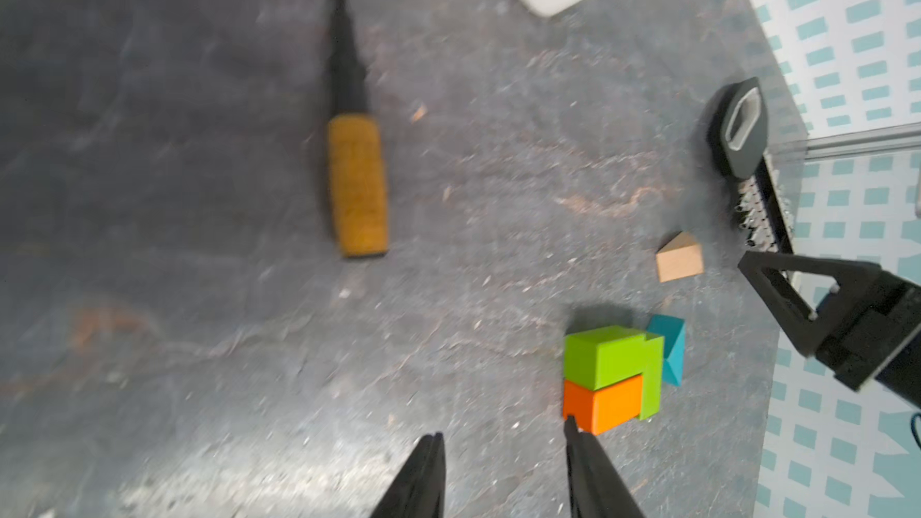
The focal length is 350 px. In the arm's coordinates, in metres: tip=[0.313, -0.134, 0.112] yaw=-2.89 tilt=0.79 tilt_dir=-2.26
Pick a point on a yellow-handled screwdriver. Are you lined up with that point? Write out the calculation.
Yellow-handled screwdriver: pixel (358, 183)
Spot straight below the gripper: (375, 366)
Gap right in the picture ~ -0.014 m
Gap up in the picture ~ 0.079 m
Picture right, in the arm's axes = (cos(yaw), sin(yaw)) = (cos(-2.89), sin(-2.89)) = (-0.969, -0.249)
Picture up, in the arm's axes = (-sin(yaw), cos(yaw)) = (0.249, -0.969)
Move = gap right * picture right + gap up * picture up = -0.014 * (-0.969, -0.249) + 0.079 * (0.249, -0.969) = (0.033, -0.073) m
Goal = tip + move = (0.313, -0.134) + (0.033, -0.073) = (0.346, -0.207) m
Distance to move = sqrt(0.033**2 + (-0.073)**2) = 0.080 m
Lined up (within 0.02 m)? 0.080 >= 0.02, so no
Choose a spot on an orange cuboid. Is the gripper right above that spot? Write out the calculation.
Orange cuboid: pixel (603, 404)
Spot straight below the gripper: (375, 366)
Gap right in the picture ~ 0.147 m
Gap up in the picture ~ -0.048 m
Picture right, in the arm's axes = (cos(yaw), sin(yaw)) = (cos(-2.89), sin(-2.89)) = (-0.969, -0.249)
Picture up, in the arm's axes = (-sin(yaw), cos(yaw)) = (0.249, -0.969)
Move = gap right * picture right + gap up * picture up = 0.147 * (-0.969, -0.249) + (-0.048) * (0.249, -0.969) = (-0.154, 0.010) m
Goal = tip + move = (0.313, -0.134) + (-0.154, 0.010) = (0.159, -0.124) m
Distance to move = sqrt((-0.154)**2 + 0.010**2) = 0.154 m
Lined up (within 0.02 m)? 0.154 >= 0.02, so no
